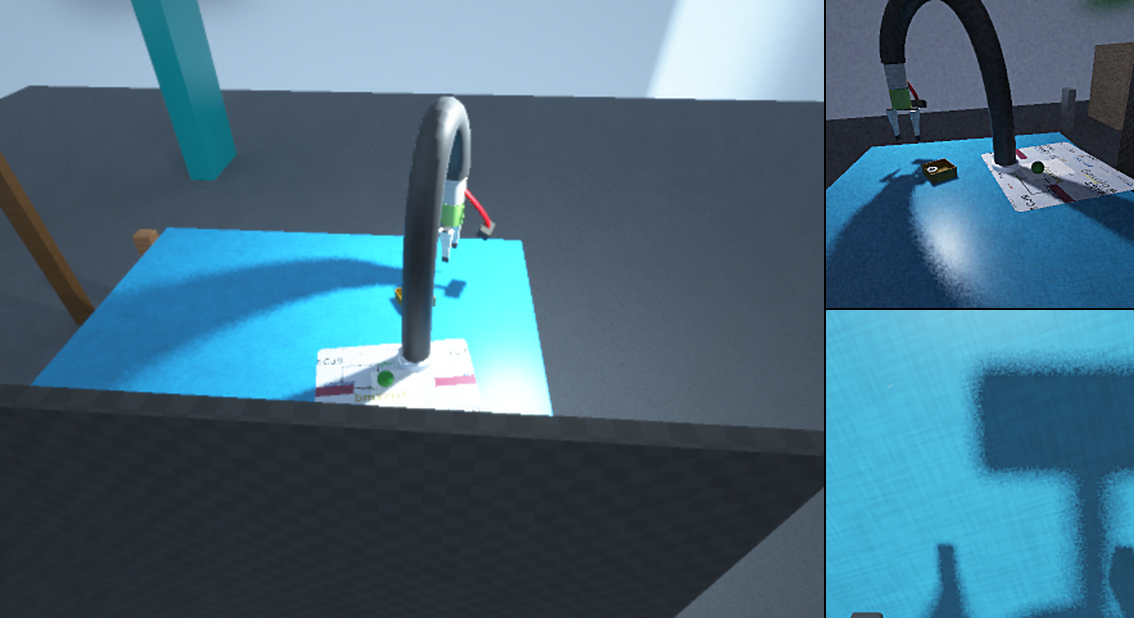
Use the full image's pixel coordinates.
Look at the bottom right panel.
How far from the spot at pixel <861, 335> is the spot at pixel <1032, 556>? Use centimetres. Reply in plain English.
Answer:
The straight-line distance between the spot at pixel <1032, 556> and the spot at pixel <861, 335> is 12.5 cm.
10 cm — is the spot at pixel <1119, 516> closer than that to the camera? Yes or no?
Answer:
no
Report the depth value at the spot at pixel <853, 424>. Use centimetres. Reply in plain English.
Answer:
In this image, the depth of the spot at pixel <853, 424> is roughly 20.1 cm.
Find the depth of the spot at pixel <1079, 493>. Use centimetres. Reply in plain English.
Answer:
Looking through the camera, the spot at pixel <1079, 493> is about 20.6 cm away.
Next: depth of the spot at pixel <1032, 556> minus depth of the spot at pixel <861, 335>. Use centimetres. Reply in plain English.
Answer:
Compared with the spot at pixel <861, 335>, the spot at pixel <1032, 556> is farther from the lens by 3.5 cm.
Okay, the spot at pixel <1040, 612> versus the spot at pixel <1117, 475>: which one's closer to the camera? Reply in plain English.
Answer:
In the comparison between the spot at pixel <1040, 612> and the spot at pixel <1117, 475>, the closer to the camera is the spot at pixel <1117, 475>.
Based on this photo, what's the distance between the spot at pixel <1119, 516> and the spot at pixel <1040, 612>? Use centimetres. Reply in plain English.
Answer:
As the crow flies, the spot at pixel <1119, 516> to the spot at pixel <1040, 612> is 6.9 cm.
